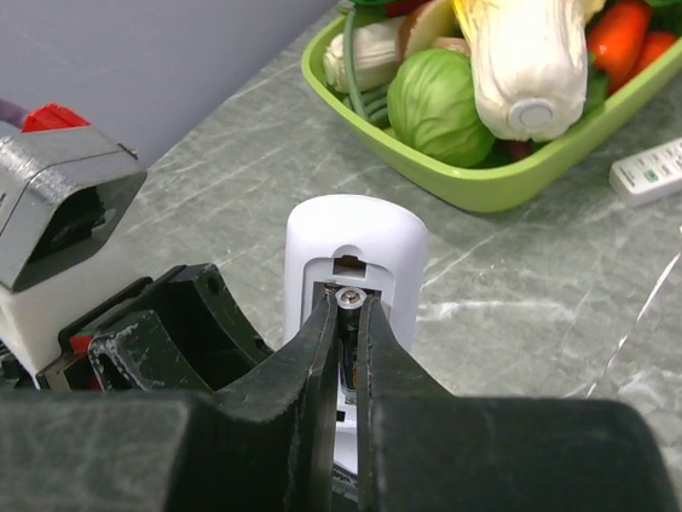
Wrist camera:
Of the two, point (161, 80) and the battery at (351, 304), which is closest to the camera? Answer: battery at (351, 304)
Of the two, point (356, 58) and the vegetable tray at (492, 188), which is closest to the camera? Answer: vegetable tray at (492, 188)
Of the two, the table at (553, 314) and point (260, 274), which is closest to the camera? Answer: table at (553, 314)
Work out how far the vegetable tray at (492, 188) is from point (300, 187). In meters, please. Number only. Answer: 0.209
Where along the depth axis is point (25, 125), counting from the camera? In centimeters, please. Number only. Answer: 16.0
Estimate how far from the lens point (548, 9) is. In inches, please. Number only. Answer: 11.6
